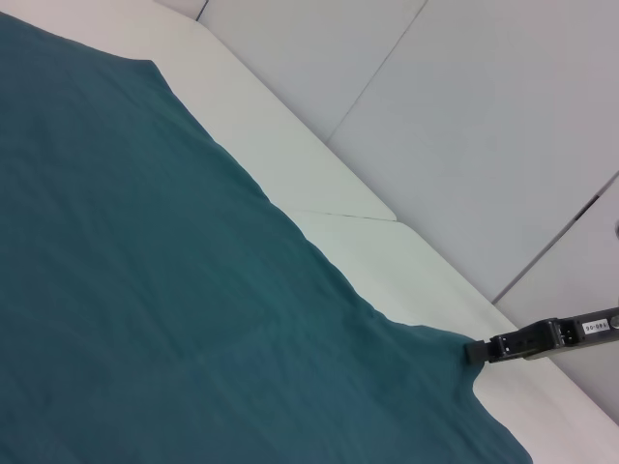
deeper object, point (351, 154) vs point (84, 339) = Point (351, 154).
point (281, 164) compared to point (456, 381), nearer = Point (456, 381).
viewer distance to point (64, 301) = 0.329 m.
which farther point (311, 414) vs point (418, 294) = Point (418, 294).
Distance (point (311, 414), point (418, 294)) = 0.330 m.
